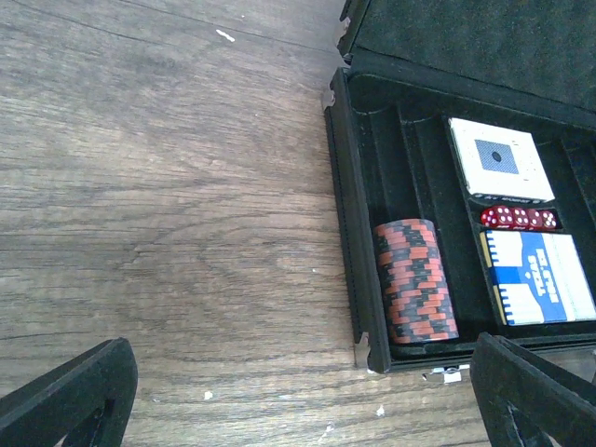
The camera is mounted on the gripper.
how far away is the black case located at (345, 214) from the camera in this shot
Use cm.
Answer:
Approx. 23.9 centimetres.
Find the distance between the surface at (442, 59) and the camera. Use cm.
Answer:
Approx. 28.4 centimetres.
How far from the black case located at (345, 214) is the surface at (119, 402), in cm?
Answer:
Approx. 17.5 centimetres.
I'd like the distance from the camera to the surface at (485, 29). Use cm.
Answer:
Approx. 27.5 centimetres.
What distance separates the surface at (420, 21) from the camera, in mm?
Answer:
Approx. 262 millimetres.
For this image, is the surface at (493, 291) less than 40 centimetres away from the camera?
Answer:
Yes.
